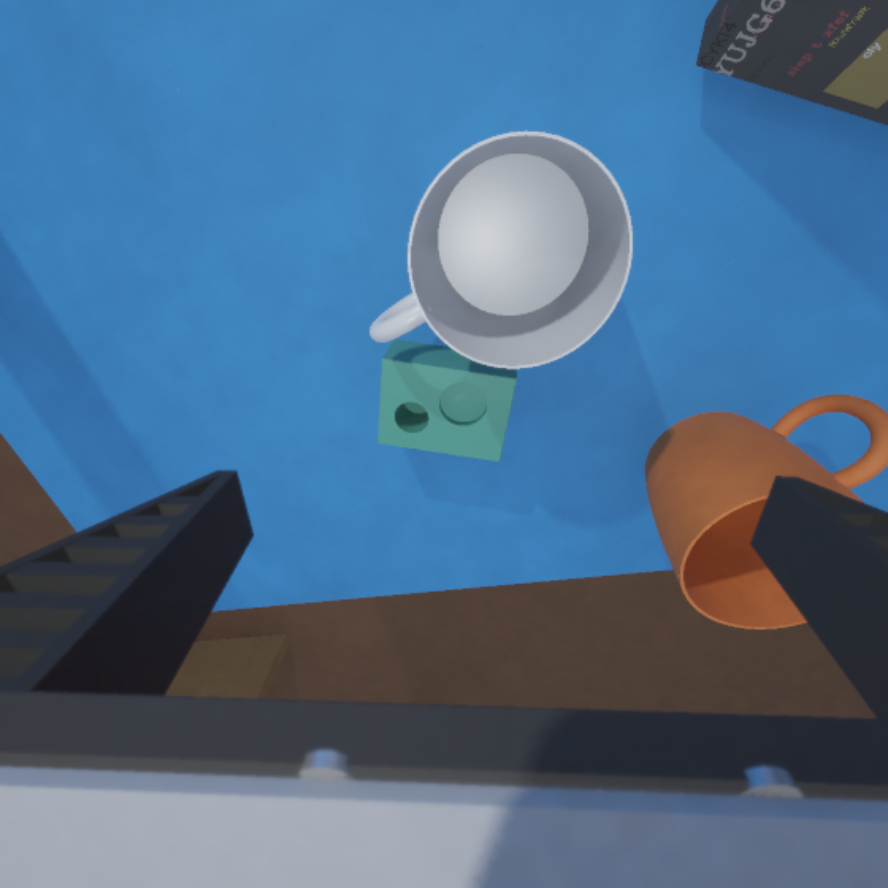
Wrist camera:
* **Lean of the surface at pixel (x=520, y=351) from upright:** 1°
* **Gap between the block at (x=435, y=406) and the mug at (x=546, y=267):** 0.016 metres
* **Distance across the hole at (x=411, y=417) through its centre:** 0.021 metres
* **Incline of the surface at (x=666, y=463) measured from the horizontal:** 84°
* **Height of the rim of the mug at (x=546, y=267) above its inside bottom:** 0.079 metres
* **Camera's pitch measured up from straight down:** 30°
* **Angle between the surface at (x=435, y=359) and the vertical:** 1°
